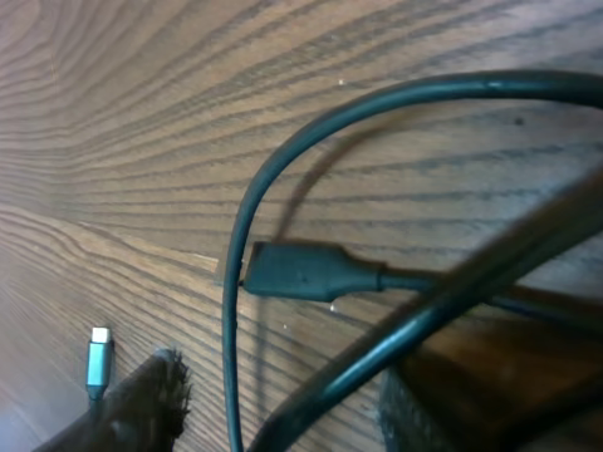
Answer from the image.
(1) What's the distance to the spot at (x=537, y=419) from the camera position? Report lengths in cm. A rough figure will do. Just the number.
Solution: 8
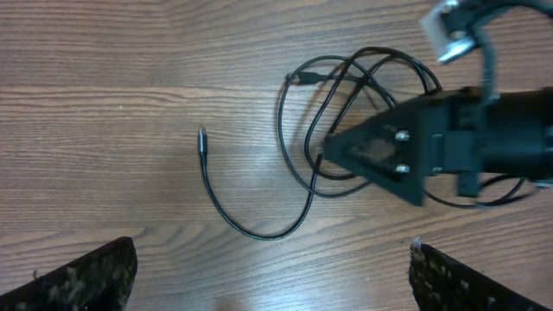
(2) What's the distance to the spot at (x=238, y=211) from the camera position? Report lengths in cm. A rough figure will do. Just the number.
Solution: 34
